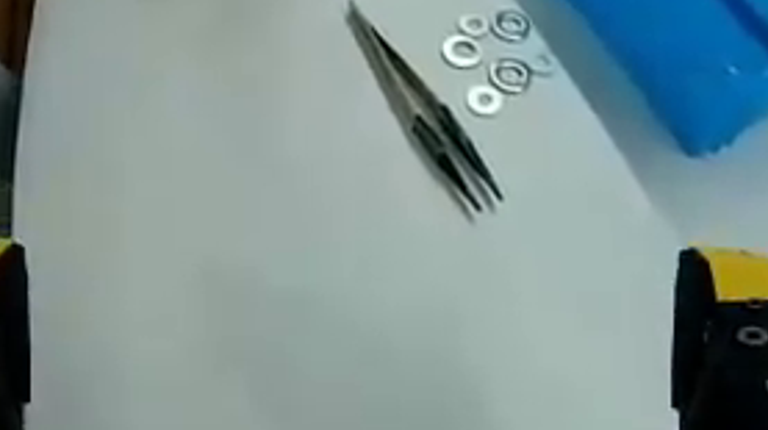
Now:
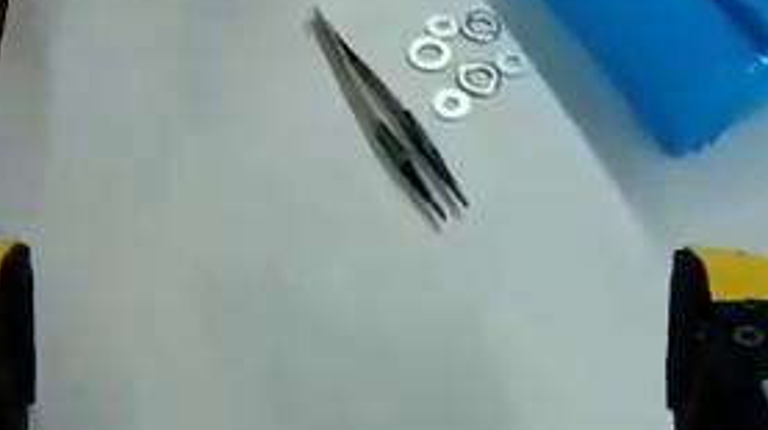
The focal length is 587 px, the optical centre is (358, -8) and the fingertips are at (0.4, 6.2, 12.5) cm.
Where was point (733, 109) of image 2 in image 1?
[748, 114]
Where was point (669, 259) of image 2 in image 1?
[674, 258]
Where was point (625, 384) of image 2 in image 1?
[629, 384]
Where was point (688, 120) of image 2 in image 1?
[706, 123]
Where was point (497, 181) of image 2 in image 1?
[529, 176]
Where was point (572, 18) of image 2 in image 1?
[598, 20]
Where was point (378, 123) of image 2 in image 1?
[414, 116]
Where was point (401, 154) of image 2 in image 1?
[437, 147]
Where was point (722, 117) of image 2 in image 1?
[738, 121]
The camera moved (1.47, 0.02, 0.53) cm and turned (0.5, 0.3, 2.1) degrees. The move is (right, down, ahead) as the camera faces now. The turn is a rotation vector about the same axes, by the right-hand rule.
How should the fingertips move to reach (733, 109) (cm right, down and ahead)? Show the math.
Match in image 1: (748, 114)
Lens distortion: too large to triangulate
Depth: about 19.1 cm
Right of the camera: about 14.5 cm
Down from the camera: about 4.6 cm
From the fingertips = (right, down, depth) - fingertips = (14.5, 4.6, 19.1) - (0.4, 6.2, 12.5) = (14.1, -1.6, 6.6) cm
Would the fingertips close on that exact spot? no
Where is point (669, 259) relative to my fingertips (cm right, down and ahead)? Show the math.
Match in image 1: (674, 258)
Lens distortion: too large to triangulate
Depth: about 17.4 cm
Right of the camera: about 11.2 cm
Down from the camera: about 9.6 cm
From the fingertips = (right, down, depth) - fingertips = (11.2, 9.6, 17.4) - (0.4, 6.2, 12.5) = (10.8, 3.4, 4.9) cm
Would the fingertips close on that exact spot? no
